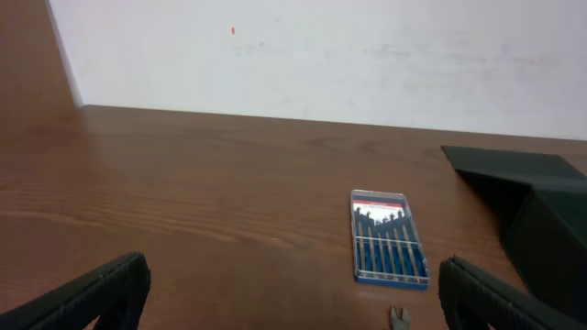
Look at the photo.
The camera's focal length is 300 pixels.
the point at (47, 203) camera range: 37.9 centimeters
the point at (246, 144) camera range: 52.7 centimeters
the point at (494, 168) camera range: 46.5 centimeters
the point at (553, 54) camera range: 49.1 centimeters
the point at (530, 306) camera range: 6.3 centimeters
the point at (259, 151) camera range: 50.5 centimeters
lens-to-point at (455, 313) distance: 8.6 centimeters
